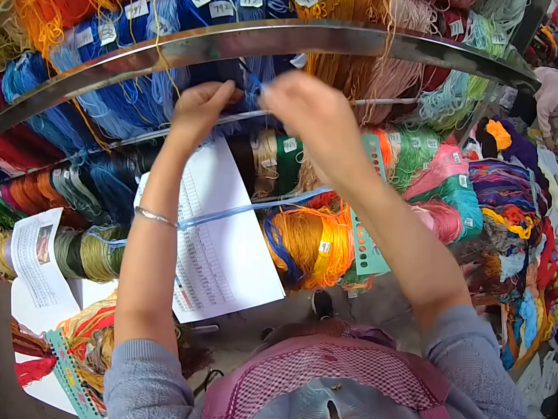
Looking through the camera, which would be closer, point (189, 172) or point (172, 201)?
point (172, 201)

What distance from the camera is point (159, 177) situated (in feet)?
0.997

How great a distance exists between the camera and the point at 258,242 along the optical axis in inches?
17.39

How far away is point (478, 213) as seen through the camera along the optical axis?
1.390 feet

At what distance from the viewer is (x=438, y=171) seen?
480 millimetres

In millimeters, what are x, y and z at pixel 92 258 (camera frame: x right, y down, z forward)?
(-380, 100, 434)

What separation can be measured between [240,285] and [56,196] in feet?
1.765

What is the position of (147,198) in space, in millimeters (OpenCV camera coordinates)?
(-167, -14, 303)

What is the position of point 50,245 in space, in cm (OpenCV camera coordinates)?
(-54.5, 8.6, 44.9)

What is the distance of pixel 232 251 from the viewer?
17.16 inches

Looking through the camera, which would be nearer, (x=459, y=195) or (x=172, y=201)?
(x=172, y=201)

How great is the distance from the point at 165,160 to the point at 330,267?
1.093 feet

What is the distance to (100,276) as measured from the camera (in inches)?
17.82

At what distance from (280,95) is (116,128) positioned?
0.964 feet

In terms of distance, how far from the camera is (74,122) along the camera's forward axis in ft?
1.020

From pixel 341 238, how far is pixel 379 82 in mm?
259

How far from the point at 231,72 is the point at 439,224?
1.433 ft

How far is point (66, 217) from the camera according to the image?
580mm

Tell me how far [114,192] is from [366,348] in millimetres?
573

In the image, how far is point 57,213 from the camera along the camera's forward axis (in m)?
0.500
